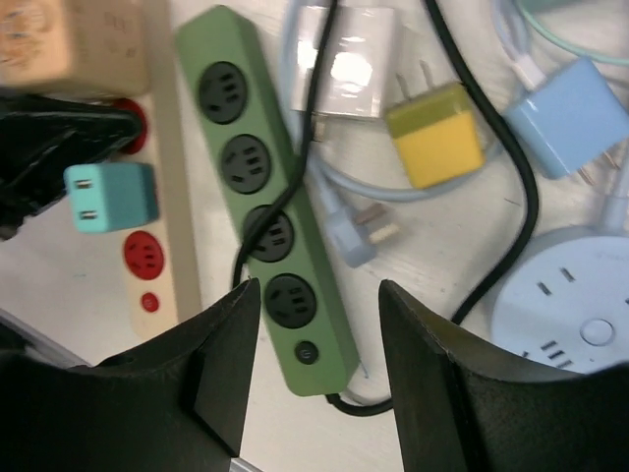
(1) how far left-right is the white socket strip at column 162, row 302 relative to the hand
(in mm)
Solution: 114mm left
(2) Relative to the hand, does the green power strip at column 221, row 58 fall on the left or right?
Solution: Left
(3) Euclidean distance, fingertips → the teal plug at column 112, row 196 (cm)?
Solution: 14.7cm
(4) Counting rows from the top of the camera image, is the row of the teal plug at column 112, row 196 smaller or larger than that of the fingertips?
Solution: Smaller
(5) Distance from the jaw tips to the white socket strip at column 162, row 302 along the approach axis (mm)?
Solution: 62mm
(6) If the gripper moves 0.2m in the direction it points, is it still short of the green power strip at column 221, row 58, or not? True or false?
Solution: False
